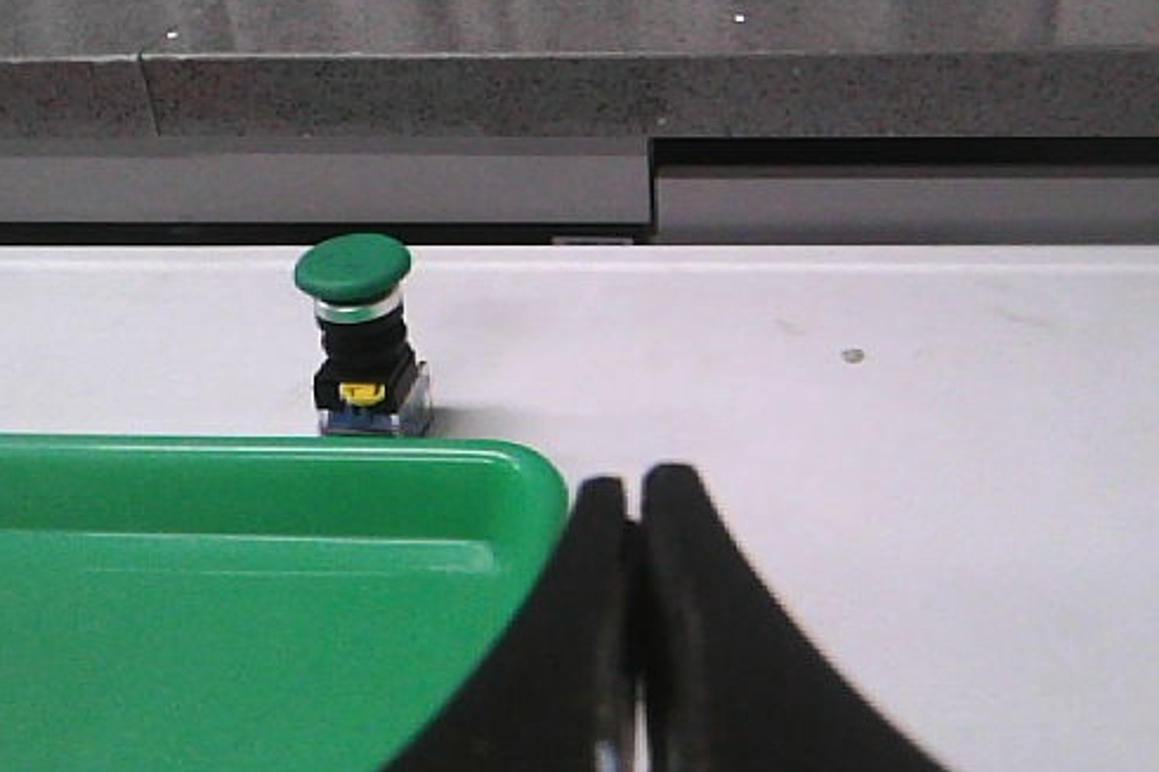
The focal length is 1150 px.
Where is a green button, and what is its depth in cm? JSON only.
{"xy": [359, 267], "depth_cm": 38.6}
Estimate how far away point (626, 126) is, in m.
0.511
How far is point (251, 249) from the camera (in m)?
0.565
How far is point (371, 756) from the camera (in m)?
0.306
